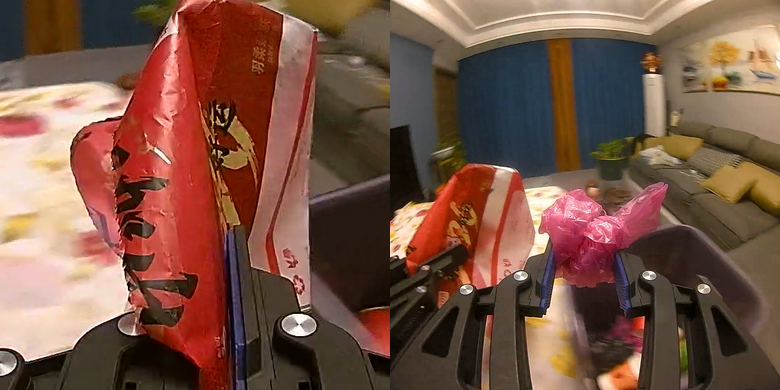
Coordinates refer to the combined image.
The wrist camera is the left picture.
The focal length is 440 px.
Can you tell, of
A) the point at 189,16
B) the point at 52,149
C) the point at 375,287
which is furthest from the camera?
the point at 52,149

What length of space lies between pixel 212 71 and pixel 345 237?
0.228 metres

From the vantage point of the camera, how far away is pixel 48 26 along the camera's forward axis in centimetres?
271.2

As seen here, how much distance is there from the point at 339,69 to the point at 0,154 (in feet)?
5.467

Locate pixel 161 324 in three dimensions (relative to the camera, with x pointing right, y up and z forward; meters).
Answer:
(-0.006, -0.023, 0.076)

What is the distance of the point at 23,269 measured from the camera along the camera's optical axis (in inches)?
11.57

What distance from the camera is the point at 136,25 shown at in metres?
2.946

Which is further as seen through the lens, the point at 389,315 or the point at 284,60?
the point at 389,315

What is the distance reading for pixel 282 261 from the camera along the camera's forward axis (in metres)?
0.144

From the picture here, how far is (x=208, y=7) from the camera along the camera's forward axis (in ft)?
0.392

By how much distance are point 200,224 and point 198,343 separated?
2.3 cm

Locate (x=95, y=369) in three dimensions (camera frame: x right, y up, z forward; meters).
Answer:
(-0.017, -0.030, 0.070)

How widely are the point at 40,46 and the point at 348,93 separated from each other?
6.979 feet

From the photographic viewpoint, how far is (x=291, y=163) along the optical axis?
140mm

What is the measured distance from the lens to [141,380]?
74mm

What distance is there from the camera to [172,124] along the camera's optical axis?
0.090 m

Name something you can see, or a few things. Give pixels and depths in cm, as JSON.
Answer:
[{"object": "bin", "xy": [373, 223], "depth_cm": 32.4}]

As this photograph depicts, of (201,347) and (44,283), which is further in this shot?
(44,283)
